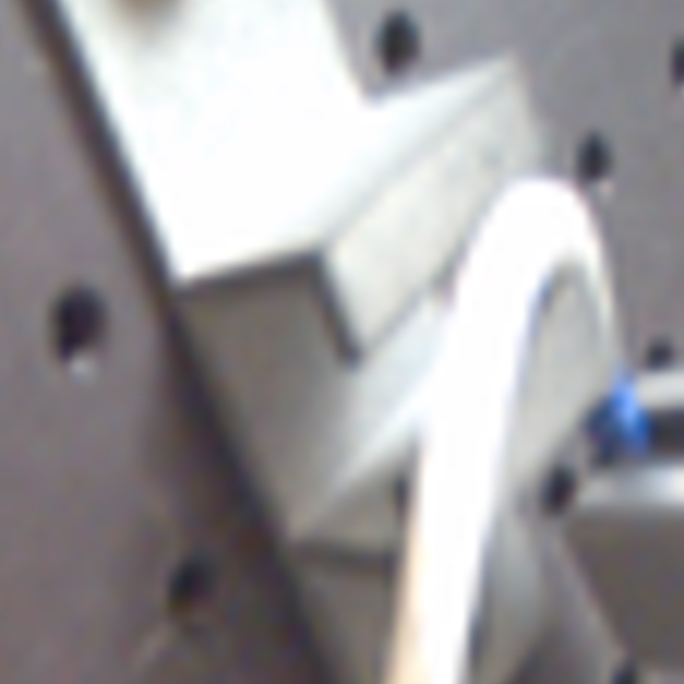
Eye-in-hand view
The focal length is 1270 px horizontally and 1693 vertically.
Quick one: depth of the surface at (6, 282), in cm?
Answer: 12.0 centimeters or so.
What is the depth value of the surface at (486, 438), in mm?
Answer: Close to 105 millimeters.
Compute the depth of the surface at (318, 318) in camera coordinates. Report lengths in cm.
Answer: 13.7 centimeters, roughly.
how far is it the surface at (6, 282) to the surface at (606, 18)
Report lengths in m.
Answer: roughly 0.092 meters
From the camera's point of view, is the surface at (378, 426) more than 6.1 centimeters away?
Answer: Yes
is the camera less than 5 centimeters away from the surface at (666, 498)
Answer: No
